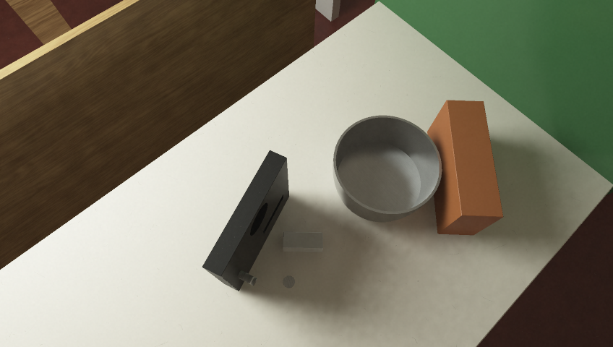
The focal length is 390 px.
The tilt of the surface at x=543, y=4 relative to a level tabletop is 90°.
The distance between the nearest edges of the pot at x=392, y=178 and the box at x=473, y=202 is 10 mm.
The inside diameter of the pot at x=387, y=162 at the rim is 183 mm.
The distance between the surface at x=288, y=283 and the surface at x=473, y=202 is 339 mm.
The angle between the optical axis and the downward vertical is 23°.
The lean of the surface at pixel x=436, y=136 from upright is 0°.
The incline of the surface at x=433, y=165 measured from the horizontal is 86°.
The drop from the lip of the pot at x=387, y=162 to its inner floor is 81 mm.
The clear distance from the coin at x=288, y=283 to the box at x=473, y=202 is 278 mm.
